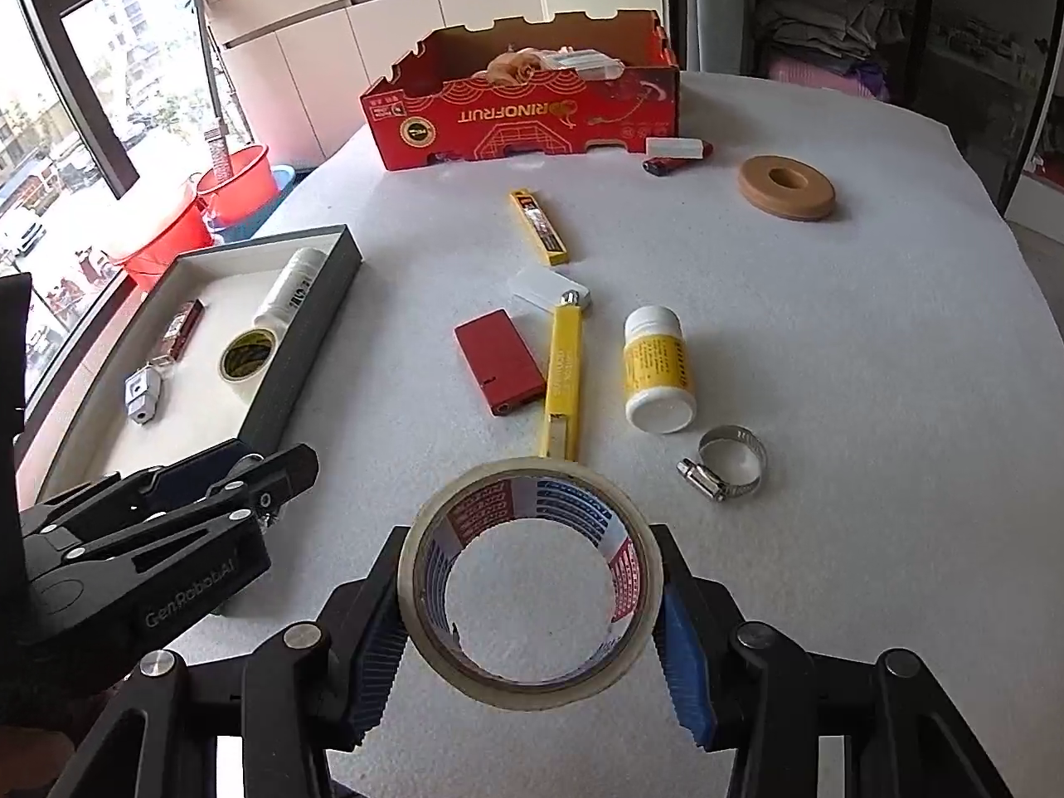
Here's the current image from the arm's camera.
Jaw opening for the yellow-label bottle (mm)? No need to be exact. Approximately 32 millimeters.
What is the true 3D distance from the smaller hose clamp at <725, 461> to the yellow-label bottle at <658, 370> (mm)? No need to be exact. Approximately 59 millimeters.
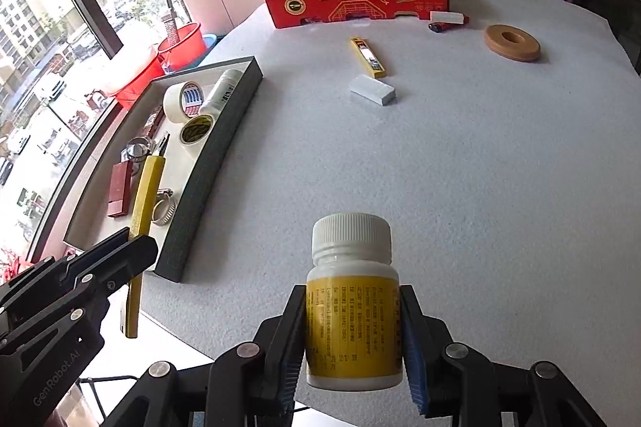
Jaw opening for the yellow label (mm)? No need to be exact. Approximately 31 millimeters.
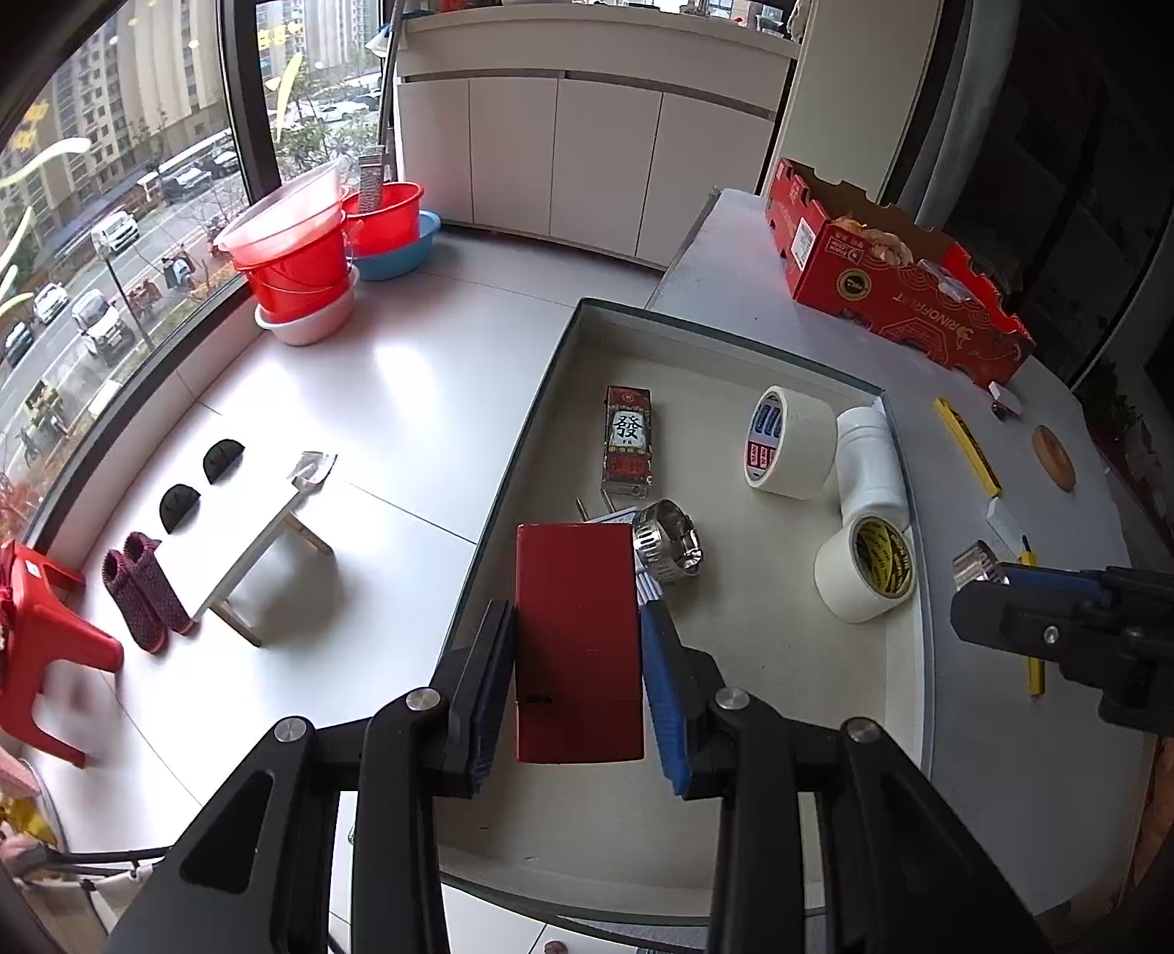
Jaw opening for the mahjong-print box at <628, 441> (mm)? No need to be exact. Approximately 24 millimeters.
